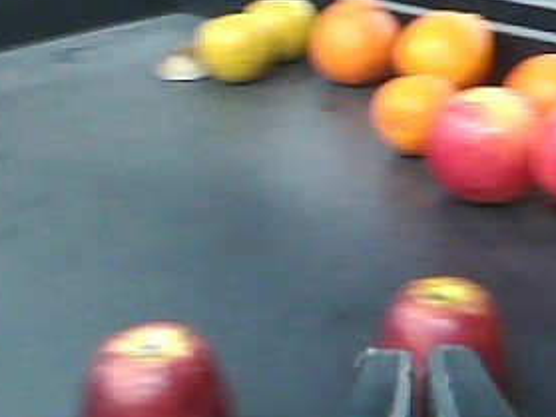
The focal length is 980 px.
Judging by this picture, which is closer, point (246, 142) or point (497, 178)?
point (497, 178)

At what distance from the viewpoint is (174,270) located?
2.452ft

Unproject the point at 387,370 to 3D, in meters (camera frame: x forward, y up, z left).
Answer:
(0.112, -0.018, -0.012)

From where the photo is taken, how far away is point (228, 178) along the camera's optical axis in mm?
900

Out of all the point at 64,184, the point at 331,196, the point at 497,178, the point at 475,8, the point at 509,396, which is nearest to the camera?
the point at 509,396

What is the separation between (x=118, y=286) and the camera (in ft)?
2.408

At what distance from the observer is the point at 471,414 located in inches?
3.85

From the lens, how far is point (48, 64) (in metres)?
1.282

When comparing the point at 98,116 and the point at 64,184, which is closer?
the point at 64,184

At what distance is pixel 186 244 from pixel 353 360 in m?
0.219

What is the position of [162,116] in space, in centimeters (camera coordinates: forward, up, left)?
(106.9, 9.7, 12.1)

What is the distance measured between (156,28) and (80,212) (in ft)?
1.995

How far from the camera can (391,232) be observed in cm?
77.0

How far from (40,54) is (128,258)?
2.065 ft

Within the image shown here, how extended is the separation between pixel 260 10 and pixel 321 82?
12.7 cm

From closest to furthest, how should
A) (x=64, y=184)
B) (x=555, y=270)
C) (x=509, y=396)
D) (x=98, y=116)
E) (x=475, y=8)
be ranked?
(x=509, y=396), (x=555, y=270), (x=64, y=184), (x=98, y=116), (x=475, y=8)

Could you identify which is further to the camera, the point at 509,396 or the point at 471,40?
the point at 471,40

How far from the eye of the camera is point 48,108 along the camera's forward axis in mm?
1118

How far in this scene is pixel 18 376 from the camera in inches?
25.31

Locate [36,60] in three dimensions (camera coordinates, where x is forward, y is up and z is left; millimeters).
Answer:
(1295, 187, 300)

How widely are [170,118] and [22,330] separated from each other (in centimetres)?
41.1

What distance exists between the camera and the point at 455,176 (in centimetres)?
77.5

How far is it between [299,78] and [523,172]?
441 mm
